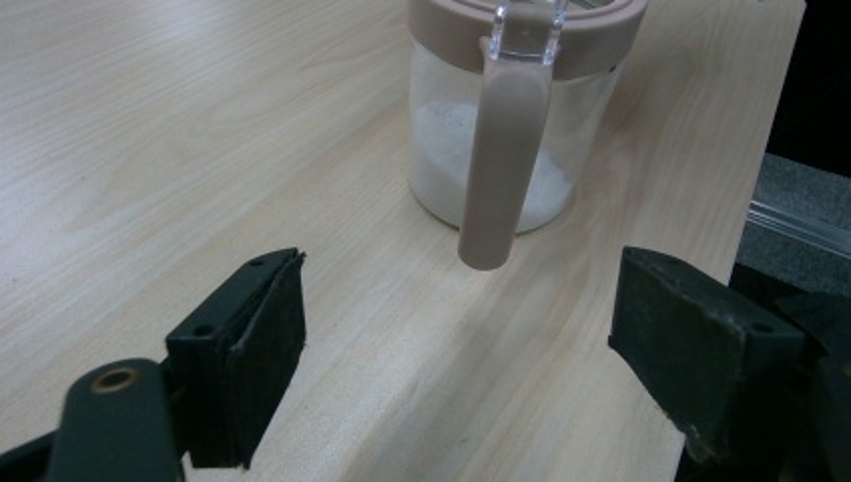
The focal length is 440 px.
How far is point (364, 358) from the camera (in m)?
0.155
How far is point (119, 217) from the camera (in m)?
0.192
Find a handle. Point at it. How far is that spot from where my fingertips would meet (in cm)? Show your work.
Where the fingertips would meet: at (462, 270), depth ≈ 11.4 cm
Handle: at (500, 163), depth ≈ 12.3 cm
Ahead = object depth - fingertip depth = 12.3 - 11.4 = 0.9 cm
Right of the fingertips ≈ 1.2 cm
Down from the fingertips ≈ -2.9 cm
Distance = sqrt(ahead^2 + right^2 + down^2) = sqrt(0.9^2 + 1.2^2 + (-2.9)^2) = 3.3 cm
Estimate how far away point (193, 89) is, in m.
0.257
